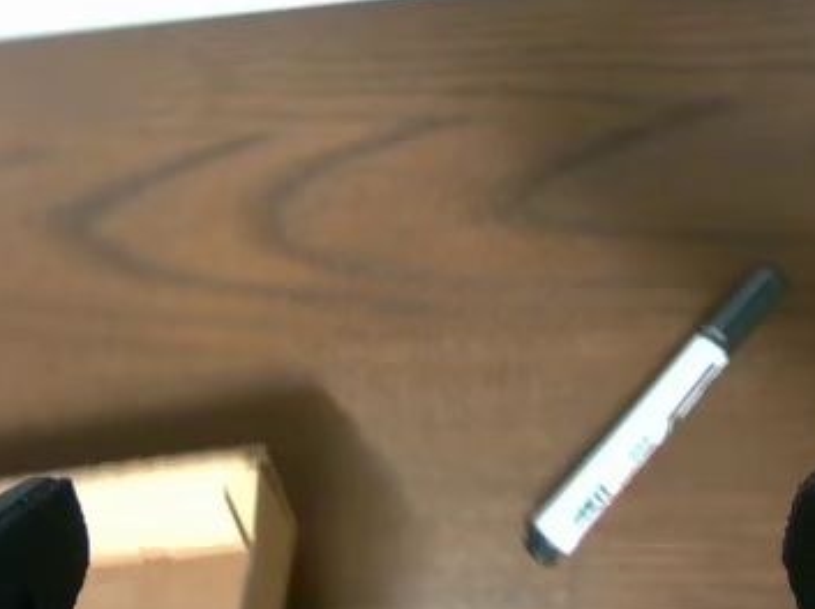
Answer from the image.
Relative to my gripper, is the marker at pixel [585, 494] on the left or the right?
Right

Can you tell how far the marker at pixel [585, 494] is from the camera?
About 26.5cm

What offset, measured in the gripper's frame, separates the fingertips from the box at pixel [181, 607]?
Left 8.6cm, down 14.8cm and forward 11.3cm

